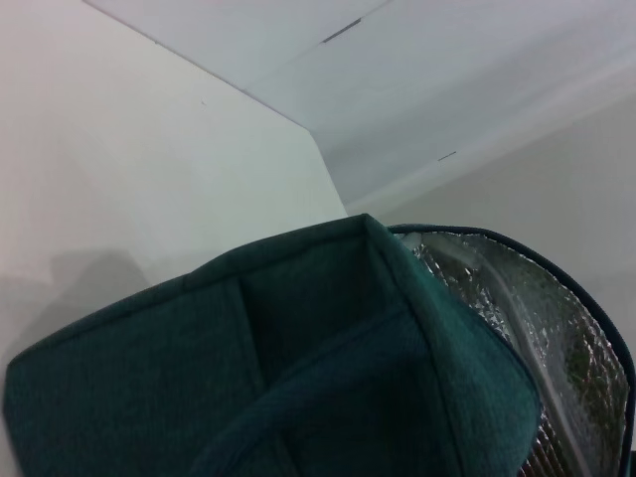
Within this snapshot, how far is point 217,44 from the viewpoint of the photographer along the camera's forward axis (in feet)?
1.800

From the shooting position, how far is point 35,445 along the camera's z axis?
22.8 centimetres

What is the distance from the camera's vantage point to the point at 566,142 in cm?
144.7

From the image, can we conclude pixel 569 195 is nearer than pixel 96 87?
No

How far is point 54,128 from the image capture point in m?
0.341

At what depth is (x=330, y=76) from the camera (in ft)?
2.298

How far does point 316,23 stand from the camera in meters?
0.576

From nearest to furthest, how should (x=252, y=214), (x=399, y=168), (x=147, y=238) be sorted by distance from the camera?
1. (x=147, y=238)
2. (x=252, y=214)
3. (x=399, y=168)

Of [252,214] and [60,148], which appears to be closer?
[60,148]

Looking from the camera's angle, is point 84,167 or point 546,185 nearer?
point 84,167

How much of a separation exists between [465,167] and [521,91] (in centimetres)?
42.1

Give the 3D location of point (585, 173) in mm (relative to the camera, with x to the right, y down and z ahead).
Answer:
(648, -162, 1449)

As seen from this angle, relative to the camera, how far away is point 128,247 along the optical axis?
35.7 centimetres

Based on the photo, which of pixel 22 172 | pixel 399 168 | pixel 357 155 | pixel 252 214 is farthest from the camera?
pixel 399 168

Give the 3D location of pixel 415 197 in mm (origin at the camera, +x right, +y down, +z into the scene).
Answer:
(266, -114, 1556)

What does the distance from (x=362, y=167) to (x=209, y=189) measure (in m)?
0.673

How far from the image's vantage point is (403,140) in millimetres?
1057

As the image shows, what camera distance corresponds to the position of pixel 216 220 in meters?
0.475

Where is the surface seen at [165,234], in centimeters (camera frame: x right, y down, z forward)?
(-9.7, -0.5, 40.1)

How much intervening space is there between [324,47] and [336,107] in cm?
18.1

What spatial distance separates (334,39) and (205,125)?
17.9 centimetres

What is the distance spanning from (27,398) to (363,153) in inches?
34.09

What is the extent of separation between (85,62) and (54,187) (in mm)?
122
